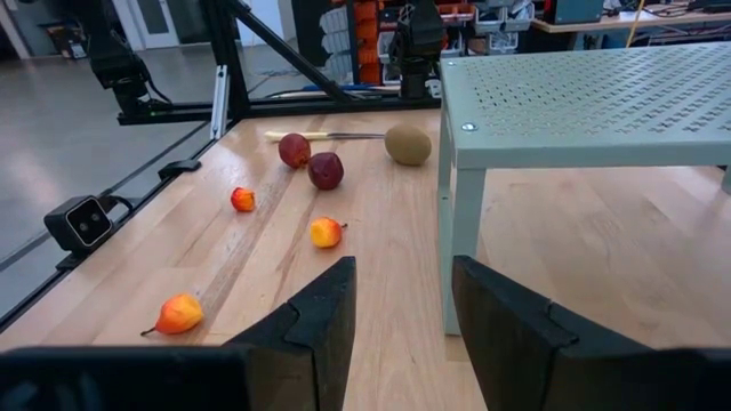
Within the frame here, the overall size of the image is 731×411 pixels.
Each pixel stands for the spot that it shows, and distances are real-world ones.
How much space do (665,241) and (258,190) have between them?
454 mm

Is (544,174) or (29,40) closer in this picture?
(544,174)

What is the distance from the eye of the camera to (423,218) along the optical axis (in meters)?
0.410

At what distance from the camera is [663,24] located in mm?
1890

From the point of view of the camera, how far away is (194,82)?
331.6 cm

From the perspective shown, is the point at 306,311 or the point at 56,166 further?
the point at 56,166

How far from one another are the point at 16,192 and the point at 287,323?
117.33 inches

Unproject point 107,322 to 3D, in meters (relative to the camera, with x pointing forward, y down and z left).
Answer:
(0.314, 0.097, 0.221)

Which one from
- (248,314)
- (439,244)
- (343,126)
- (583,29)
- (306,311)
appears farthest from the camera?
(583,29)

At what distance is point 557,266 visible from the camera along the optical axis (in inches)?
12.97

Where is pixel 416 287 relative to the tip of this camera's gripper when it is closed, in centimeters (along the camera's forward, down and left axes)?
(21.4, 4.9, -3.2)

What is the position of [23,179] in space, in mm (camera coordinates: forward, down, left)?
(2358, -186, 2197)

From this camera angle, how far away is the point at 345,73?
2777 mm

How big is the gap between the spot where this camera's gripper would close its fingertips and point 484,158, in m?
0.106

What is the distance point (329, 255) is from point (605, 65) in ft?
0.962

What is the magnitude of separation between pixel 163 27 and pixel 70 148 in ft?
8.938

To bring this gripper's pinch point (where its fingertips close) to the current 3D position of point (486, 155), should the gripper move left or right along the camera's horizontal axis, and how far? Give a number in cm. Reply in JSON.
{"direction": "right", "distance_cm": 5.0}

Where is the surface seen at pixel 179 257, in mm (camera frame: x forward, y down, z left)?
(384, 50, 194)

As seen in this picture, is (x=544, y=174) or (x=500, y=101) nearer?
(x=500, y=101)

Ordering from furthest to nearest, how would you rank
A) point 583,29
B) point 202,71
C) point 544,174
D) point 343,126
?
point 202,71
point 583,29
point 343,126
point 544,174

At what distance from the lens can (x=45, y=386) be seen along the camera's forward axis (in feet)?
0.120

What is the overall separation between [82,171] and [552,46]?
9.901 feet

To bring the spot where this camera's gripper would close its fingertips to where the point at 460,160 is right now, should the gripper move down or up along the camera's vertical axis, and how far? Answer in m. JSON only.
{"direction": "up", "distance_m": 0.044}

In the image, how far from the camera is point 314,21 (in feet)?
9.987

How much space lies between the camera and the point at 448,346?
0.882 ft

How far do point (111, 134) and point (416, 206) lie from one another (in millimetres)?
3362

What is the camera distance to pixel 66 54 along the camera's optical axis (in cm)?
489.7
